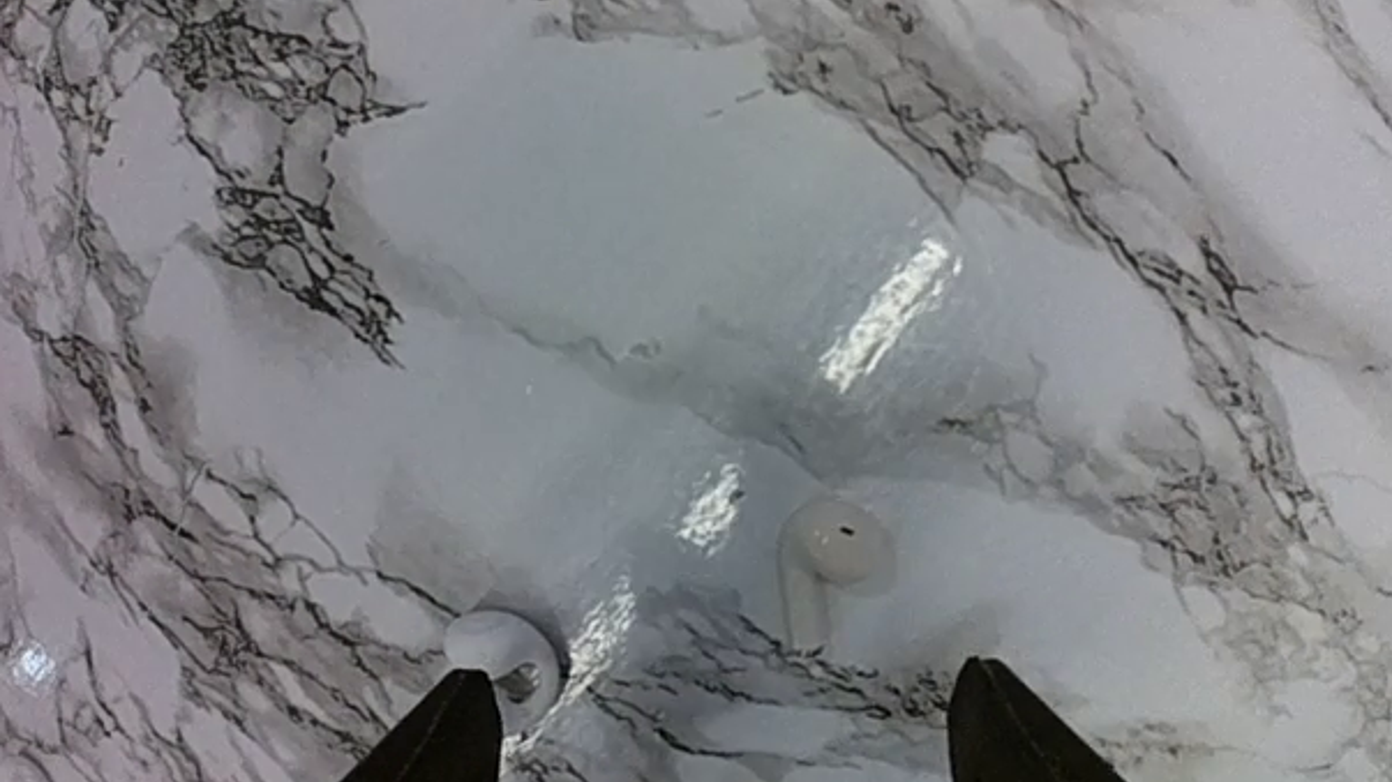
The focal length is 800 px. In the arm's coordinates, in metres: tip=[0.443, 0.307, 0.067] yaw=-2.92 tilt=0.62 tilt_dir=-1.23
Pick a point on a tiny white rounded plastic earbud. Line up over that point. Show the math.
Tiny white rounded plastic earbud: pixel (834, 543)
Going straight down, the gripper lands at: (749, 618)
Gap right in the picture ≈ 0.017 m
Gap up in the picture ≈ 0.015 m
Picture right, in the arm's axes = (cos(yaw), sin(yaw)) = (cos(-2.92), sin(-2.92)) = (-0.976, -0.220)
Picture up, in the arm's axes = (-sin(yaw), cos(yaw)) = (0.220, -0.976)
Move = gap right * picture right + gap up * picture up = 0.017 * (-0.976, -0.220) + 0.015 * (0.220, -0.976) = (-0.013, -0.018) m
New position = tip + move = (0.443, 0.307) + (-0.013, -0.018) = (0.430, 0.289) m
Distance to move = sqrt((-0.013)^2 + (-0.018)^2) = 0.022 m
Lined up already (within 0.02 m)? 0.022 >= 0.02, so no
